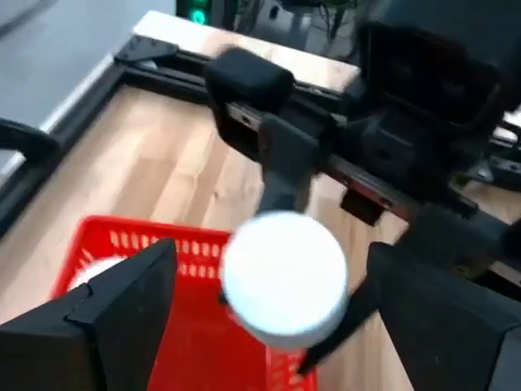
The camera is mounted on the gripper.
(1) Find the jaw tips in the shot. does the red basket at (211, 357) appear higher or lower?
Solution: lower
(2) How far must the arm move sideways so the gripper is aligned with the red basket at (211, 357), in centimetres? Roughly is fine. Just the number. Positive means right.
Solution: -3
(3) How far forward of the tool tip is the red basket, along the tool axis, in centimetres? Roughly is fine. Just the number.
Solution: 9
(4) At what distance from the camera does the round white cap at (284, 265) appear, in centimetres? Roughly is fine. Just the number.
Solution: 10
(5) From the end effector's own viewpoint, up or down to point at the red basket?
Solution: down
